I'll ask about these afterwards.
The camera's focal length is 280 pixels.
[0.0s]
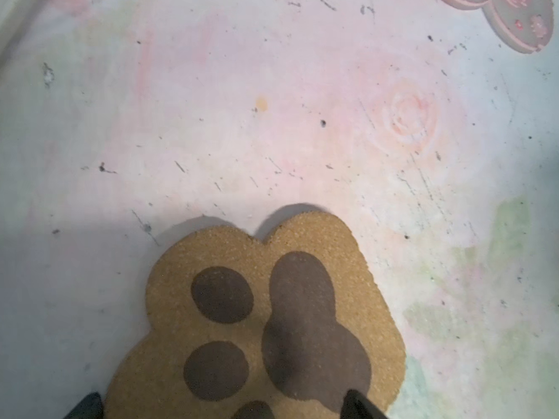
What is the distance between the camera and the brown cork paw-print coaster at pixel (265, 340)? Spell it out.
four inches

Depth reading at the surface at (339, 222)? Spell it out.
five inches

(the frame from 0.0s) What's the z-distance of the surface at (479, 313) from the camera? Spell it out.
seven inches

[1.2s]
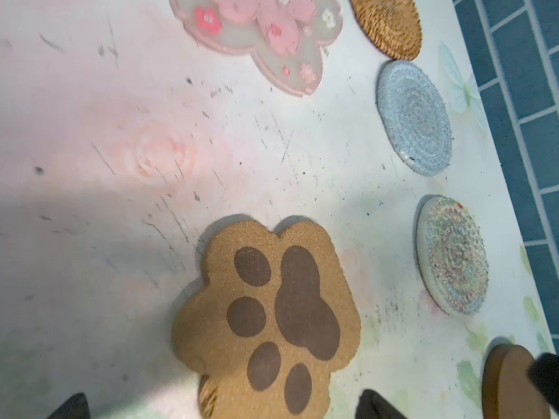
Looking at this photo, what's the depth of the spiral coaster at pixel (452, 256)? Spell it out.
eleven inches

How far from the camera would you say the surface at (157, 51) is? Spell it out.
six inches

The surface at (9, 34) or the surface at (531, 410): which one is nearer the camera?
the surface at (9, 34)

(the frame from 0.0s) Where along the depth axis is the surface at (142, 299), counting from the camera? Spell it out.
four inches

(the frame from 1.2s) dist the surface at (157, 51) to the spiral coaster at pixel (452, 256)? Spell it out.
eleven inches

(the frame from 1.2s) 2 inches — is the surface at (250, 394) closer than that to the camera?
nope

